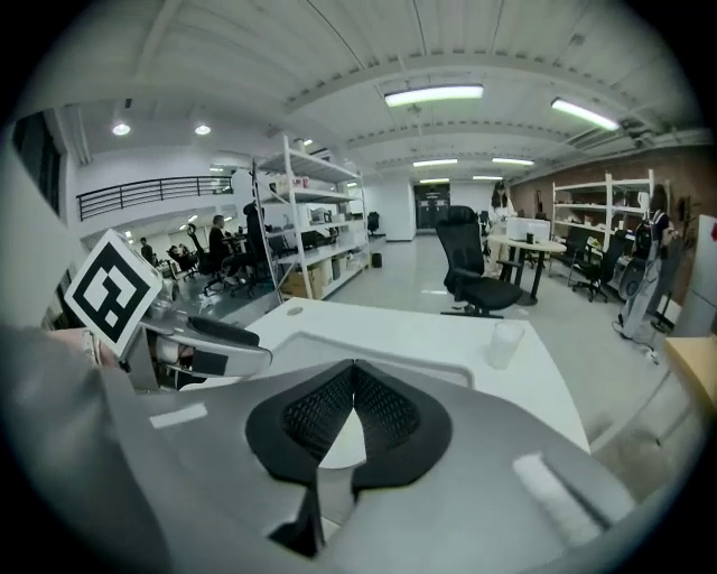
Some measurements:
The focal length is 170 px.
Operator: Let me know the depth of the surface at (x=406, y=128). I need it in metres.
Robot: 2.42
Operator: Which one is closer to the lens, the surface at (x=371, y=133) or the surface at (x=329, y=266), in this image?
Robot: surface at (x=329, y=266)
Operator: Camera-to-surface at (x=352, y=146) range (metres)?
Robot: 2.93
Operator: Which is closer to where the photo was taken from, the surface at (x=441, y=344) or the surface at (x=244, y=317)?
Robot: surface at (x=441, y=344)
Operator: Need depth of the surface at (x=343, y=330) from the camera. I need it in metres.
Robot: 0.39
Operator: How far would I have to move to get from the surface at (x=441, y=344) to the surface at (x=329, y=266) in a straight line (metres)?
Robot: 1.85
